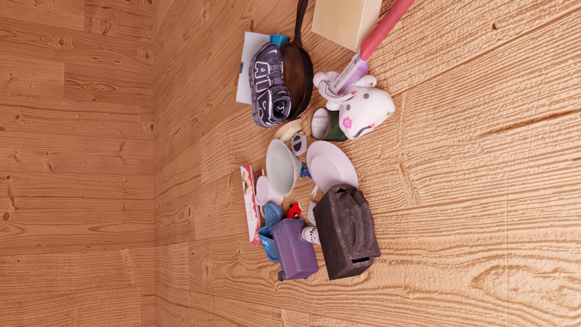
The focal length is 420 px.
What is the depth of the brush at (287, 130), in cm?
127.5
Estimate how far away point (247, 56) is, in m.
1.364
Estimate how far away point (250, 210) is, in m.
1.413
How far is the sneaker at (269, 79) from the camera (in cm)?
120.9
